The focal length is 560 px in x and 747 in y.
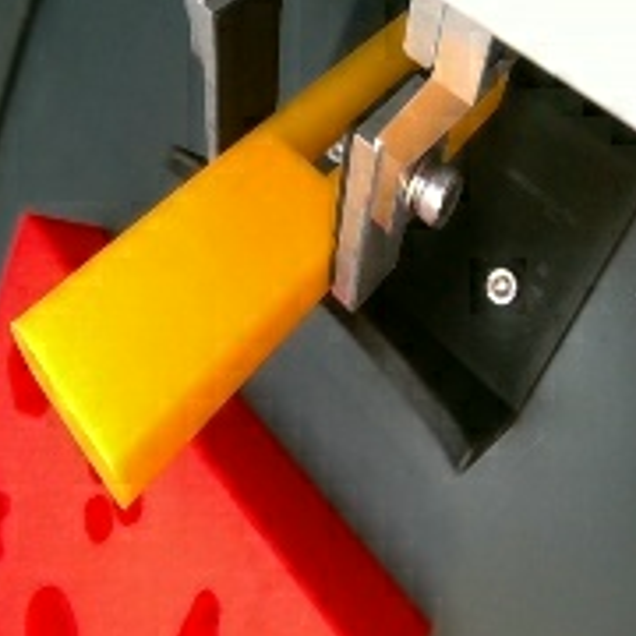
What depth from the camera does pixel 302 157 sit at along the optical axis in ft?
0.53

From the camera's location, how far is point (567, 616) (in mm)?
196

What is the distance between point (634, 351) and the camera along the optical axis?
0.618ft

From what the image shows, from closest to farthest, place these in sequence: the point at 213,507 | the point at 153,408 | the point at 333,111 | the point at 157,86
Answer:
the point at 153,408, the point at 333,111, the point at 213,507, the point at 157,86

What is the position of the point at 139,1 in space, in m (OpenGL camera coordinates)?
(-0.097, 0.129, -0.292)

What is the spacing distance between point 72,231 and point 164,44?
3.47 inches

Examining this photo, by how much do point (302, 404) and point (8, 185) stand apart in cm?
24.0

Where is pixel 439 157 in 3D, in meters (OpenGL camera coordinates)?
(0.026, 0.026, -0.124)

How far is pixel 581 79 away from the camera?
0.07 meters

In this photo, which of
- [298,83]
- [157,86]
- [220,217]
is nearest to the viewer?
[220,217]

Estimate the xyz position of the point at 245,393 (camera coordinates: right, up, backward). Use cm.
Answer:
(-3.4, -2.7, -25.7)

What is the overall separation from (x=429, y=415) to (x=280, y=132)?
0.07 m

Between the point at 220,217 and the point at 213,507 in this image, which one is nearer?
the point at 220,217

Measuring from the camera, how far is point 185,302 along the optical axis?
0.419 feet

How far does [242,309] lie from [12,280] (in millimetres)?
190

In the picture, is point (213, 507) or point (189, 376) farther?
point (213, 507)

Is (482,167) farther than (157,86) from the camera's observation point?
No

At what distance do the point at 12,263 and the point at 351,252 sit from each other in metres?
0.21

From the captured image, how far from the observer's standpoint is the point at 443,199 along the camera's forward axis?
4.69 inches

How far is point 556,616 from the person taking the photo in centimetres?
19.7

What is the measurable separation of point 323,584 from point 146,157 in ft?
0.62

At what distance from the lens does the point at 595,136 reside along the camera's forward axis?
0.19 m

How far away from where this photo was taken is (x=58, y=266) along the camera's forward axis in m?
0.25
